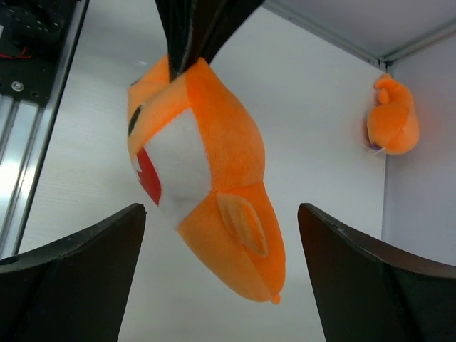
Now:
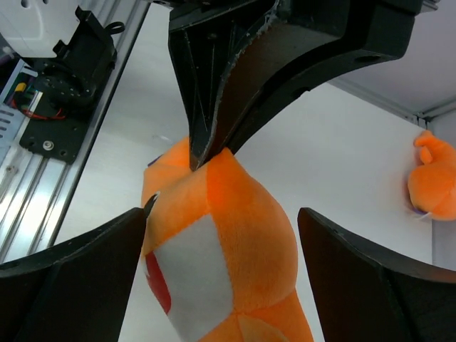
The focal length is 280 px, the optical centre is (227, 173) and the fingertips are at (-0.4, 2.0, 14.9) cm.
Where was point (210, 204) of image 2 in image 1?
[190, 101]
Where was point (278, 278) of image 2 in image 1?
[249, 166]
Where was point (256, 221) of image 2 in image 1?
[229, 117]
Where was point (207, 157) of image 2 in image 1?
[185, 67]
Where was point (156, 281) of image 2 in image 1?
[147, 173]
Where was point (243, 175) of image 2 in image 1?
[216, 80]
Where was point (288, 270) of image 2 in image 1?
[258, 161]
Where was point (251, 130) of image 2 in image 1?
[222, 38]
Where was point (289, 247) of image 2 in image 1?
[257, 143]
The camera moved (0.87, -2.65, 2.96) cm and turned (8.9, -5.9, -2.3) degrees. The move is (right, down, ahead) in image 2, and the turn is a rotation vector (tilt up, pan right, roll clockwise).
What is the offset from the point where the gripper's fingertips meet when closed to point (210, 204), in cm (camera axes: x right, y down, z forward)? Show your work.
Same point in image 1: (190, 101)
Lens distortion: small
With the camera's turn undone = (190, 101) rotated by (-8.9, 5.9, 2.3) degrees = (222, 146)
Disparity in y = 146 − 204 = -58 px
Pixels from centre = 146 − 173 = -27 px
Depth = (focal length × move down − pixels from centre × move ahead) ÷ disparity = (280 × (-2.65) − (-27) × 2.96) ÷ (-58) = (-742 − (-79.92)) ÷ (-58) = -662.08 ÷ (-58) = 11.4 cm
Right of the camera = (x − centre x) × depth ÷ focal length = (210 − 227) × 11.4 ÷ 280 = -0.7 cm
Down from the camera = (y − centre y) × depth ÷ focal length = (204 − 173) × 11.4 ÷ 280 = 1.3 cm
From the fingertips = (right, down, depth) − fingertips = (-0.7, 1.3, 11.4) − (-0.4, 2.0, 14.9) = (-0.3, -0.7, -3.5) cm
Between the fingers? no
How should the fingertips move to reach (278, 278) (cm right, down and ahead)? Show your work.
Same point in image 1: (249, 166)
Lens distortion: small
With the camera's turn undone = (249, 166) rotated by (-8.9, 5.9, 2.3) degrees = (278, 211)
Disparity in y = 211 − 278 = -67 px
Pixels from centre = 211 − 173 = 38 px
Depth = (focal length × move down − pixels from centre × move ahead) ÷ disparity = (280 × (-2.65) − 38 × 2.96) ÷ (-67) = (-742 − 112.48) ÷ (-67) = -854.48 ÷ (-67) = 12.8 cm
Right of the camera = (x − centre x) × depth ÷ focal length = (278 − 227) × 12.8 ÷ 280 = 2.3 cm
Down from the camera = (y − centre y) × depth ÷ focal length = (278 − 173) × 12.8 ÷ 280 = 4.8 cm
From the fingertips = (right, down, depth) − fingertips = (2.3, 4.8, 12.8) − (-0.4, 2.0, 14.9) = (2.7, 2.8, -2.1) cm
Between the fingers? maybe
